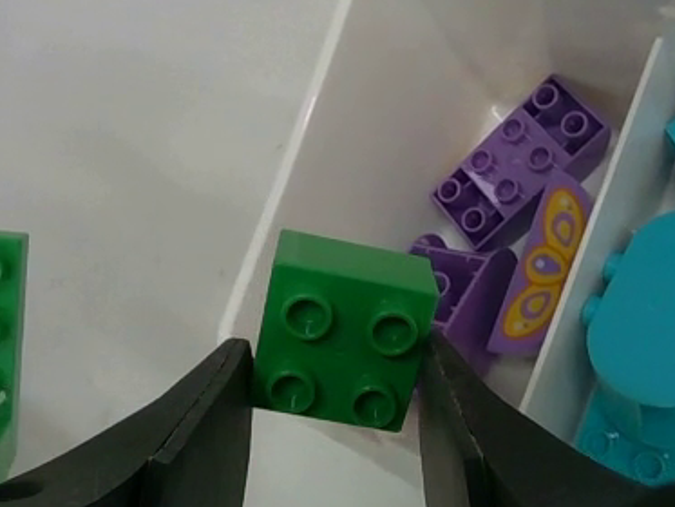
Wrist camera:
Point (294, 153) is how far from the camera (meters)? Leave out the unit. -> 0.223
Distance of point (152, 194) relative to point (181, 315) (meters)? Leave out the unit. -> 0.075
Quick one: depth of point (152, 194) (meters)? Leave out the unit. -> 0.400
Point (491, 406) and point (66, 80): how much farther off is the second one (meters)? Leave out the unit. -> 0.371
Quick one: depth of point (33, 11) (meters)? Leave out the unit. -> 0.514
